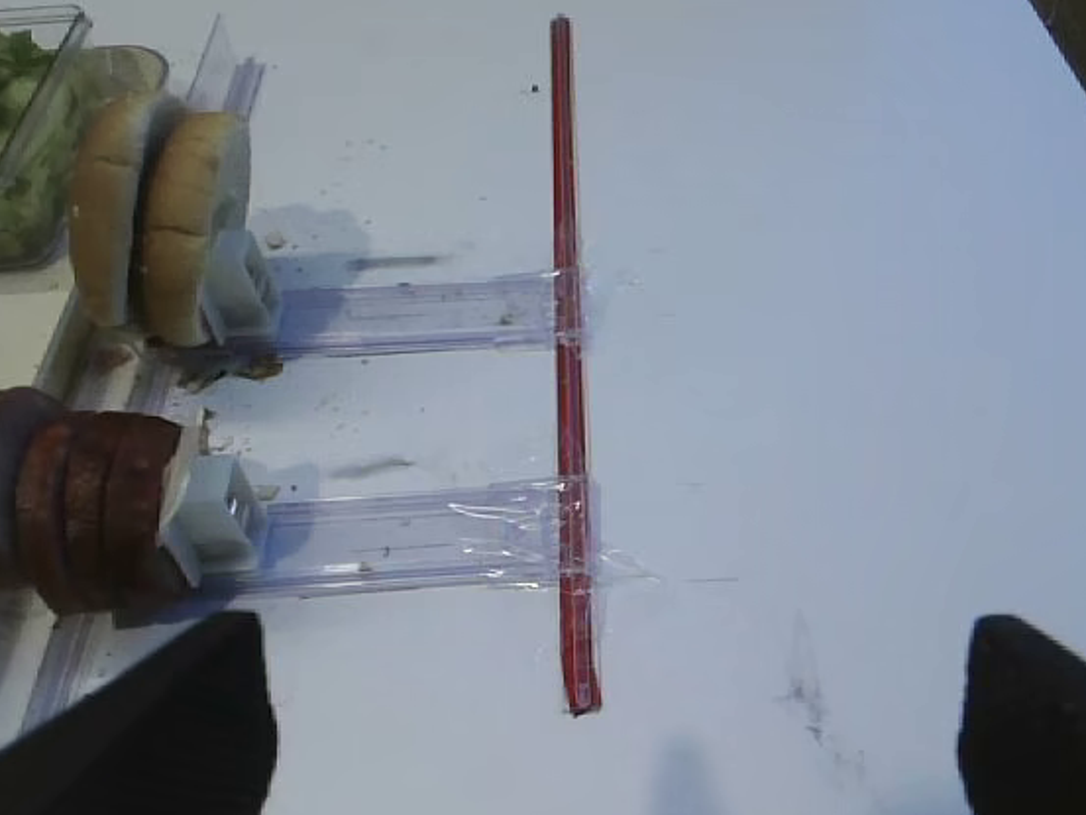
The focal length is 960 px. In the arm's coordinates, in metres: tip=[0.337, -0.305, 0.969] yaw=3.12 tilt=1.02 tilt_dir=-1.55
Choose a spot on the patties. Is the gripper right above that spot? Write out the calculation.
Patties: pixel (83, 513)
Spot straight below the gripper: below the image
Offset right in the image ~ -0.163 m
Offset up in the image ~ 0.103 m
Image right, in the arm's axes = (cos(yaw), sin(yaw)) = (cos(3.12), sin(3.12)) = (-1.000, 0.022)
Image up, in the arm's axes = (-sin(yaw), cos(yaw)) = (-0.022, -1.000)
Move = offset right * image right + offset up * image up = -0.163 * (-1.000, 0.022) + 0.103 * (-0.022, -1.000) = (0.161, -0.107) m
Goal = tip + move = (0.337, -0.305) + (0.161, -0.107) = (0.498, -0.412) m
Distance to move = sqrt(0.161**2 + (-0.107)**2) = 0.193 m
Lined up (within 0.02 m)? 0.193 >= 0.02, so no
